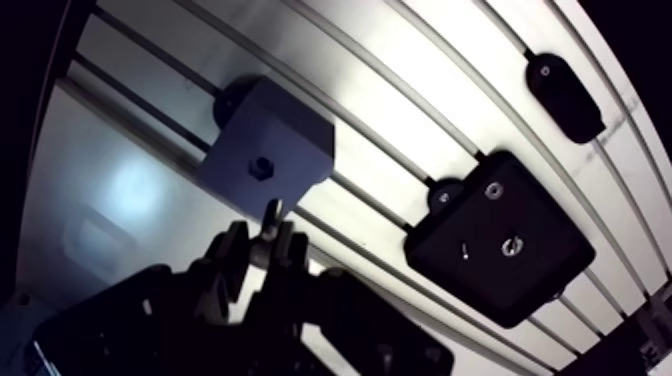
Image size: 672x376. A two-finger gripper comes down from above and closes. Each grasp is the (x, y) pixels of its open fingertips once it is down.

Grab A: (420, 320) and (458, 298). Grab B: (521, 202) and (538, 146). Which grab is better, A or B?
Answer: B

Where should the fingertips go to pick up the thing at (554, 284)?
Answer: [[451, 298], [470, 283]]

